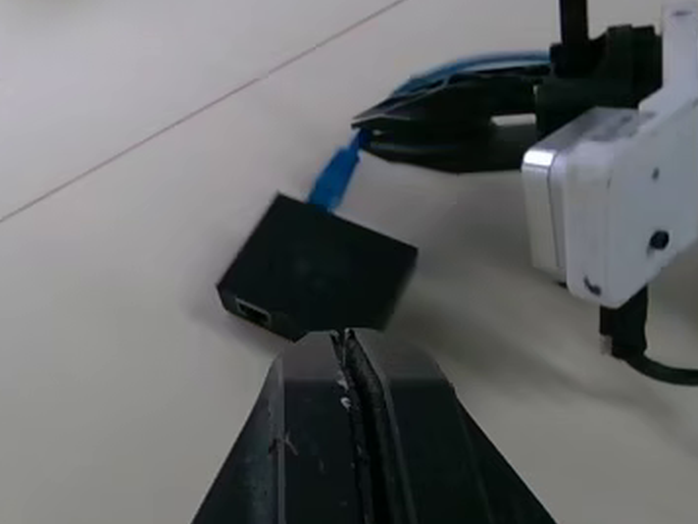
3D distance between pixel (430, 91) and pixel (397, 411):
19.9 centimetres
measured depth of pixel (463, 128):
25.5 centimetres
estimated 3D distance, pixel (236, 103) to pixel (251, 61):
3.0 centimetres
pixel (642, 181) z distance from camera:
19.5 centimetres
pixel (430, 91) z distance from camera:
25.6 centimetres
